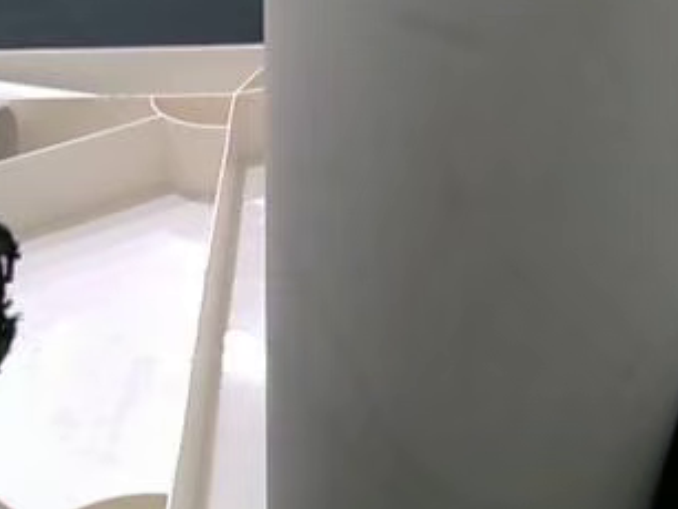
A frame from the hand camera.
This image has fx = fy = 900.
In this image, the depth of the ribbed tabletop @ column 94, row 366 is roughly 10 in.
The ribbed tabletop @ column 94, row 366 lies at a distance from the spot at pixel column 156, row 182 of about 4 in.
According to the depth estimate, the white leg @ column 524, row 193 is 2 in from the camera.
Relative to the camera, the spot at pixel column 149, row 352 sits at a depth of 10 in.
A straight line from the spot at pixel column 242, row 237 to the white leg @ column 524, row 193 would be 10 in long.
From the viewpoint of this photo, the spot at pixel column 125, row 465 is 9 in away.
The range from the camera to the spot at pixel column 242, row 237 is 12 in.
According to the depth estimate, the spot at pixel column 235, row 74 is 14 in from the camera.
